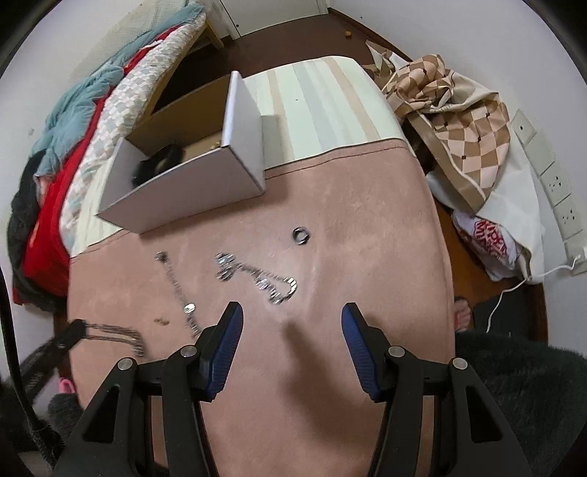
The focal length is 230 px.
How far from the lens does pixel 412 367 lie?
0.065 metres

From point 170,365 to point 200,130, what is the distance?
0.882 ft

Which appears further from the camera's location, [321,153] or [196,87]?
[196,87]

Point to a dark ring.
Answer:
(301, 235)

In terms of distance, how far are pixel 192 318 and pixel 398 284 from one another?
0.178 m

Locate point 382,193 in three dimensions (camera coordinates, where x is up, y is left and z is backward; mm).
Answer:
(46, -75, -173)

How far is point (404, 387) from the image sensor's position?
56mm

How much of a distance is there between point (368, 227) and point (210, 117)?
21.8 cm

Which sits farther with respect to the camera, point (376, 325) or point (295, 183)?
point (295, 183)

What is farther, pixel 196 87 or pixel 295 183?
pixel 196 87

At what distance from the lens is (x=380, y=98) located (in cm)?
20.0

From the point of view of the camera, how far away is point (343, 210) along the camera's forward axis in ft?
0.583

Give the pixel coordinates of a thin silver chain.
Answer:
[177,289]

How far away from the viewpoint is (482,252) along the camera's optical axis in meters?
0.408

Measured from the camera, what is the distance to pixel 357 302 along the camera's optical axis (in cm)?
15.6

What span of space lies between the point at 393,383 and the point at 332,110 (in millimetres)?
246

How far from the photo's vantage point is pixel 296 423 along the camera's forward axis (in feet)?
0.457

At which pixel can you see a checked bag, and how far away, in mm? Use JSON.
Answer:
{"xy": [466, 121], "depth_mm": 389}

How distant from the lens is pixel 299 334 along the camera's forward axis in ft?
0.527

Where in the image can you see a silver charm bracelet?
[257,275]

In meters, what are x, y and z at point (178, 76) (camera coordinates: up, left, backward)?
(1.525, 1.001, -1.370)
